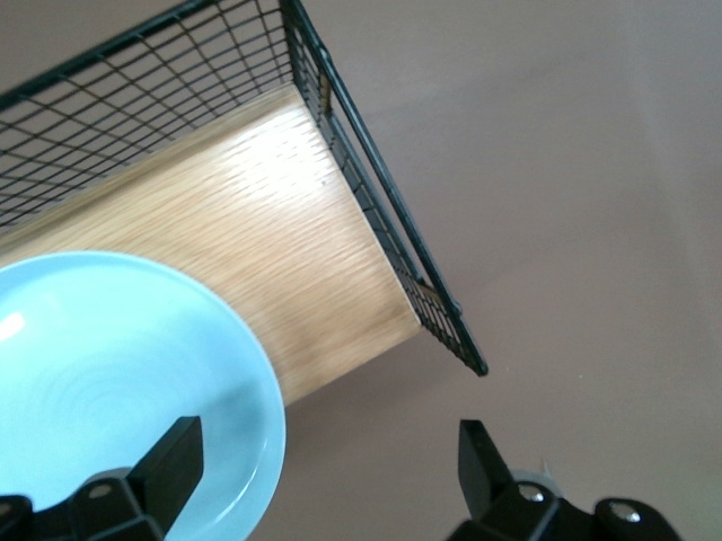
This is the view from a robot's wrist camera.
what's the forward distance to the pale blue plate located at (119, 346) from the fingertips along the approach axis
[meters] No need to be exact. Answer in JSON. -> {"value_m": 0.07}
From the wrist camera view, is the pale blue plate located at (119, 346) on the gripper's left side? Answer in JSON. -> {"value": true}
